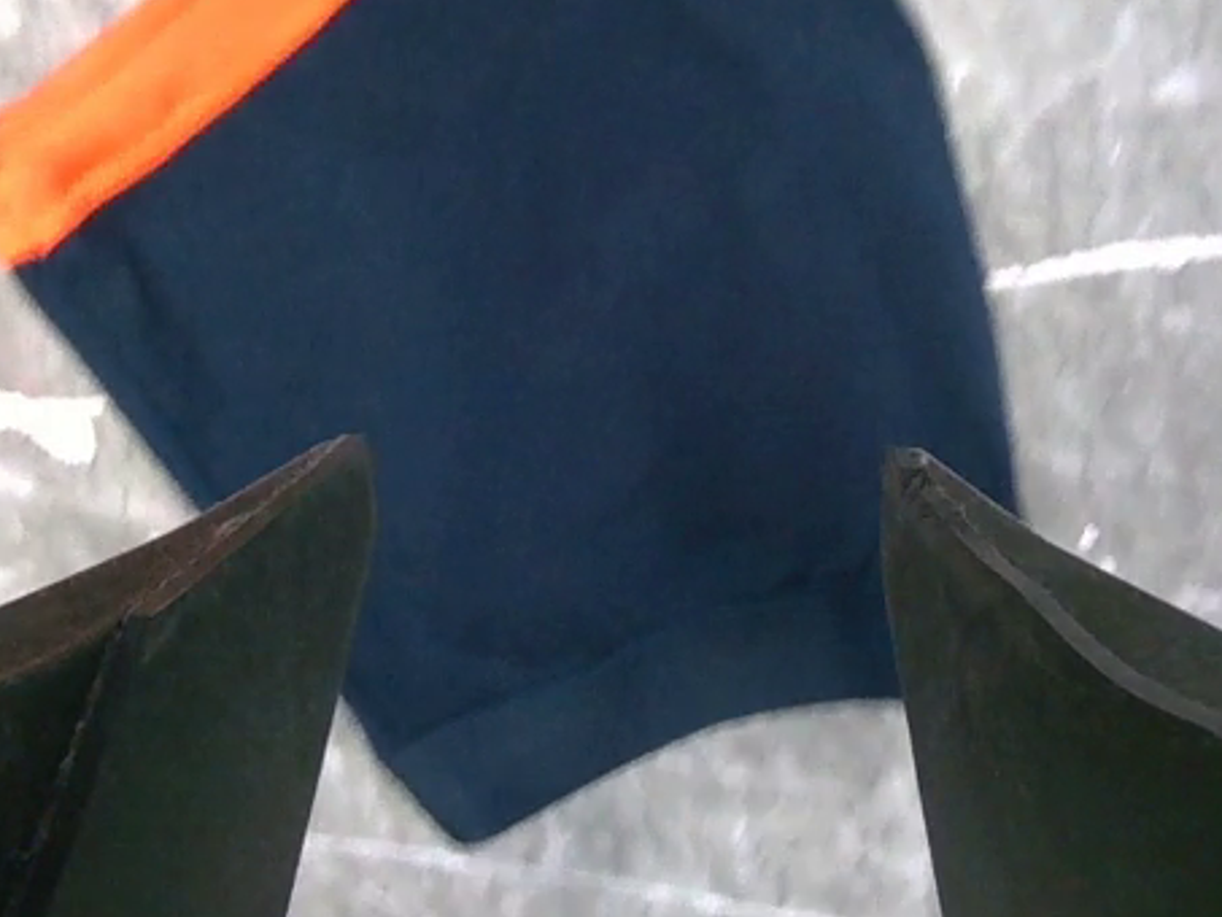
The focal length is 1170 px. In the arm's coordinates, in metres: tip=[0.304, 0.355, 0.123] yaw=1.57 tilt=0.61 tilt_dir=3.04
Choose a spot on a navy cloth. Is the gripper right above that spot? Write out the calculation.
Navy cloth: at (559, 246)
Spot straight below the gripper: (604, 288)
Gap right in the picture ≈ -0.009 m
Gap up in the picture ≈ 0.009 m
Picture right, in the arm's axes = (cos(yaw), sin(yaw)) = (cos(1.57), sin(1.57)) = (0.001, 1.000)
Picture up, in the arm's axes = (-sin(yaw), cos(yaw)) = (-1.000, 0.001)
Move = gap right * picture right + gap up * picture up = -0.009 * (0.001, 1.000) + 0.009 * (-1.000, 0.001) = (-0.009, -0.009) m
Target = tip + move = (0.304, 0.355) + (-0.009, -0.009) = (0.295, 0.346) m
Length of the move = sqrt((-0.009)^2 + (-0.009)^2) = 0.013 m
Lined up (within 0.02 m)? 0.013 < 0.02, so yes
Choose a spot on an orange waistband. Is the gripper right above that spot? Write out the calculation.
Orange waistband: at (160, 74)
Spot straight below the gripper: (604, 288)
Gap right in the picture ≈ -0.086 m
Gap up in the picture ≈ 0.045 m
Picture right, in the arm's axes = (cos(yaw), sin(yaw)) = (cos(1.57), sin(1.57)) = (0.001, 1.000)
Picture up, in the arm's axes = (-sin(yaw), cos(yaw)) = (-1.000, 0.001)
Move = gap right * picture right + gap up * picture up = -0.086 * (0.001, 1.000) + 0.045 * (-1.000, 0.001) = (-0.045, -0.086) m
Target = tip + move = (0.304, 0.355) + (-0.045, -0.086) = (0.259, 0.269) m
Length of the move = sqrt((-0.045)^2 + (-0.086)^2) = 0.097 m
Lined up (within 0.02 m)? 0.097 >= 0.02, so no
